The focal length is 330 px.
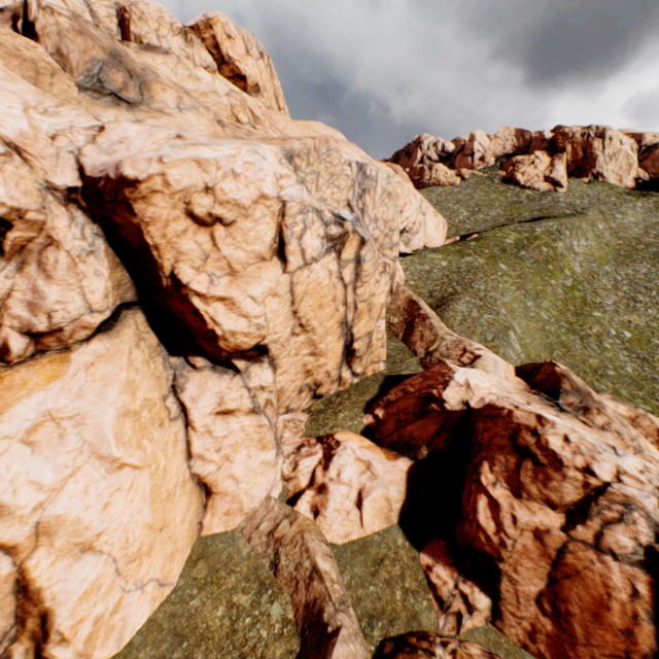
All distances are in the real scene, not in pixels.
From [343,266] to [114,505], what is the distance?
14433 mm

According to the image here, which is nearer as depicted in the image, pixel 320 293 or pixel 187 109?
pixel 320 293

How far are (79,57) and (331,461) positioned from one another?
26142mm

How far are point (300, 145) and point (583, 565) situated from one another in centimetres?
2269

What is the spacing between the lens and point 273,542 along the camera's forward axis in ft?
46.6

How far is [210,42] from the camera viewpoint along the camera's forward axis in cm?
3125

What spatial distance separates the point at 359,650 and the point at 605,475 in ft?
39.3

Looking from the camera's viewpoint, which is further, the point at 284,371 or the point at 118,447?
the point at 284,371

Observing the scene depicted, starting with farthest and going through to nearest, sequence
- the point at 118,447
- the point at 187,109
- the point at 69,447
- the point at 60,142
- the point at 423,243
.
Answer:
the point at 423,243
the point at 187,109
the point at 60,142
the point at 118,447
the point at 69,447

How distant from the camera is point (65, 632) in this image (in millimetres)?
10117

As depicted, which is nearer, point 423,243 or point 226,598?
point 226,598

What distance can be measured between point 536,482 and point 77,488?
1780 centimetres

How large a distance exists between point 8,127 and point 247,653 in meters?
20.7

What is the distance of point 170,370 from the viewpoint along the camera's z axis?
15.7 meters

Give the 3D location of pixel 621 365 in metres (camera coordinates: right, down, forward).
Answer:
(27.99, 3.41, 31.59)

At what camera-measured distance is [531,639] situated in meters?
12.4

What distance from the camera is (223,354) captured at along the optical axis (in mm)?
15562

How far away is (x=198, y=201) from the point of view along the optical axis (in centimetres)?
1299

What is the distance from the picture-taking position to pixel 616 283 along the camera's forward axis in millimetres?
42938

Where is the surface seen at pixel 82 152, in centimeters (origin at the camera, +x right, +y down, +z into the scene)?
(-1062, -761, 1420)

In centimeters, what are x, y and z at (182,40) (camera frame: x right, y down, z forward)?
(-1289, -2538, 2895)

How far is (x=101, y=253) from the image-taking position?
43.1 feet

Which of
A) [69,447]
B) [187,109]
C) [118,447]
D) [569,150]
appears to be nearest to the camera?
[69,447]
